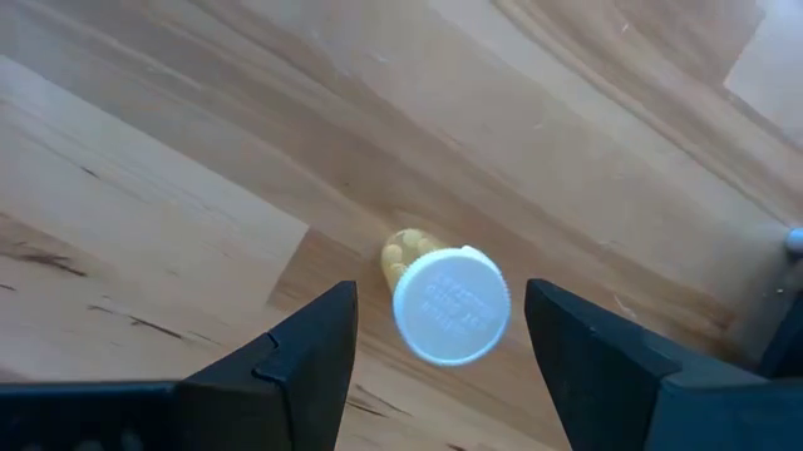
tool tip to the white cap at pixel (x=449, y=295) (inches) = 0.6
